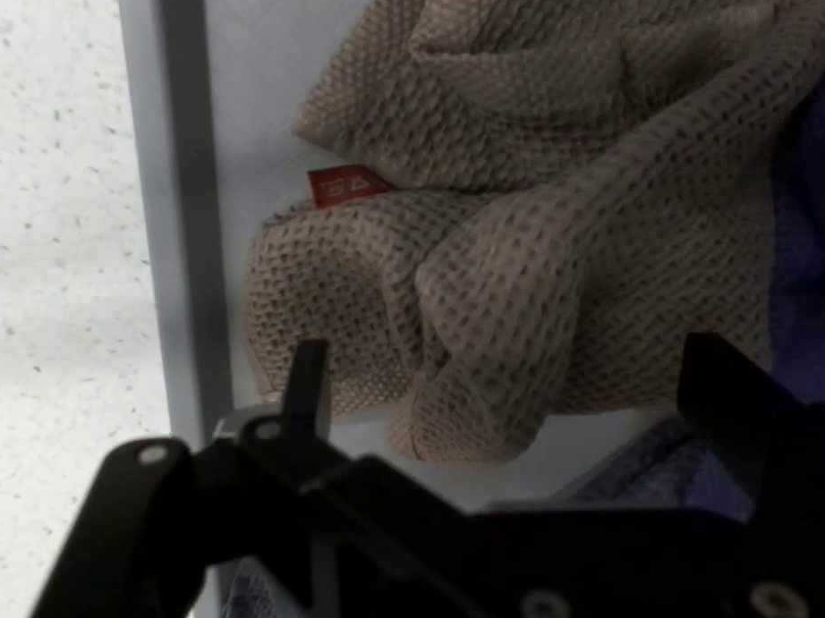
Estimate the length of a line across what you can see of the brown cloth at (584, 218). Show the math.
Real size ≈ 14.3 cm
Edge pixels: (275, 218), (772, 218)
Apparent size = 772 - 275 = 497 px
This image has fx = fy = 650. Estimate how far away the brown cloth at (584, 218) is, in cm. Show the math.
Depth = focal length × real size / apparent size = 650 × 14.3 / 497 = 18.7 cm
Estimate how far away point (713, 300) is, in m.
0.17
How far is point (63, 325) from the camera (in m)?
0.23
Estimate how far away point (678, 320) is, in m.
0.17
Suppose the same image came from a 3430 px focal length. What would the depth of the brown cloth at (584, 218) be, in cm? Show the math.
Depth = focal length × real size / apparent size = 3430 × 14.3 / 497 = 98.7 cm
